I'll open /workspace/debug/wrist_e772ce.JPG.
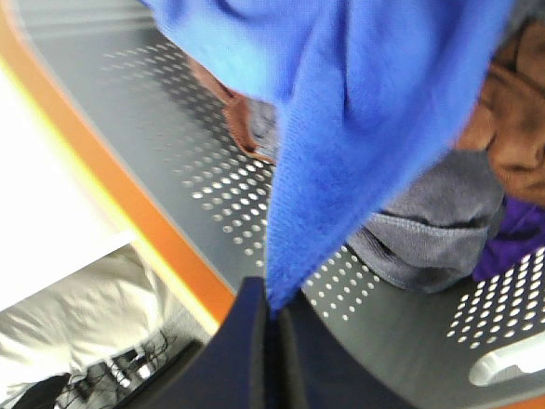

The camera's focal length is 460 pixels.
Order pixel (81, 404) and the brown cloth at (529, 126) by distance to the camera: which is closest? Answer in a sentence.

Of pixel (81, 404) and the brown cloth at (529, 126), nearest the camera position is the brown cloth at (529, 126).

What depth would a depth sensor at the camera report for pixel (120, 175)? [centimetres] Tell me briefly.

The depth of pixel (120, 175) is 28.0 cm.

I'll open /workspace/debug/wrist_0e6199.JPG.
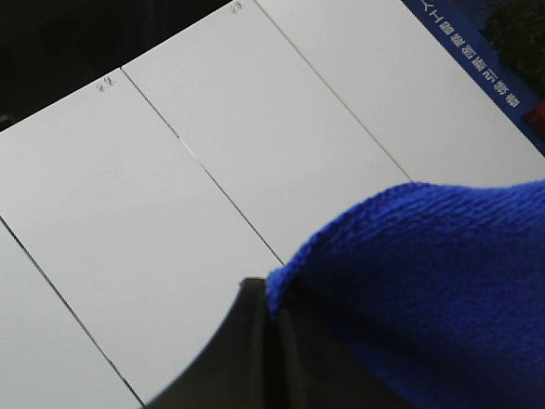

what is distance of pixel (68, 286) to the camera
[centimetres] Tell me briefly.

The camera sees pixel (68, 286) at a depth of 94.3 cm.

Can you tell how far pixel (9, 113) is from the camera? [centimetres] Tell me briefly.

Pixel (9, 113) appears at a camera distance of 265.2 cm.

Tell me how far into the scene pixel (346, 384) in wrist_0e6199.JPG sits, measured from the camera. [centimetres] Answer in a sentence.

Relative to the camera, pixel (346, 384) in wrist_0e6199.JPG sits at a depth of 7.2 cm.

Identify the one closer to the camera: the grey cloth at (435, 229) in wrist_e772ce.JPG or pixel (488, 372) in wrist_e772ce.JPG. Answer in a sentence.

Of the grey cloth at (435, 229) in wrist_e772ce.JPG and pixel (488, 372) in wrist_e772ce.JPG, the lower depth value goes to pixel (488, 372) in wrist_e772ce.JPG.

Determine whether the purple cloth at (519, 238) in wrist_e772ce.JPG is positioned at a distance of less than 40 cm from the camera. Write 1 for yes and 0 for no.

1

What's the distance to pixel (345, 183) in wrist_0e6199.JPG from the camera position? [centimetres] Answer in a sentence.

From where the picture was taken, pixel (345, 183) in wrist_0e6199.JPG is about 113.3 cm away.

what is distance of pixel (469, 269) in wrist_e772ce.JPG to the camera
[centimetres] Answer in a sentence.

From the lens, pixel (469, 269) in wrist_e772ce.JPG is about 31.1 cm away.

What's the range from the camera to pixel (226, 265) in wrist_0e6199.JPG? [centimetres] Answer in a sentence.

The picture puts pixel (226, 265) in wrist_0e6199.JPG at a depth of 102.3 cm.

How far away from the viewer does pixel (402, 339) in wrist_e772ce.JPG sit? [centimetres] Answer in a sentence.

The picture puts pixel (402, 339) in wrist_e772ce.JPG at a depth of 29.7 cm.

